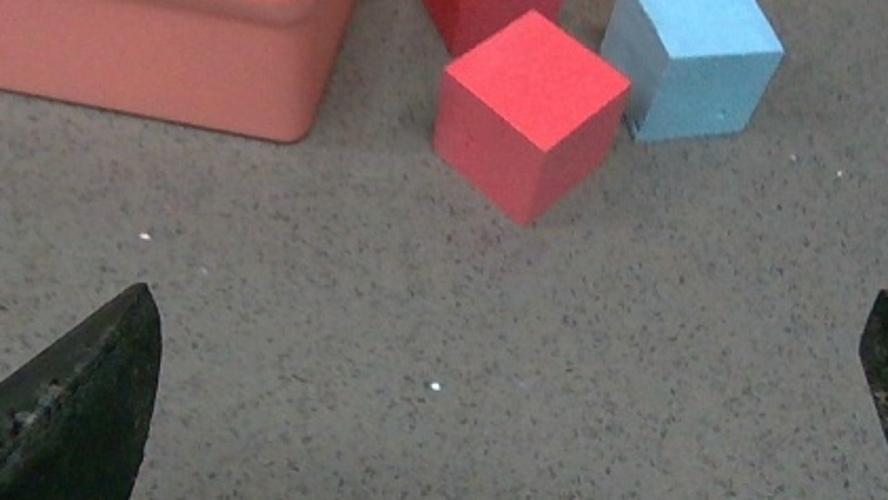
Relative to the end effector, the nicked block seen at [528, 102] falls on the right.
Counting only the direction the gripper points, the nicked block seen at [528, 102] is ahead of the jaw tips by twenty-four centimetres.
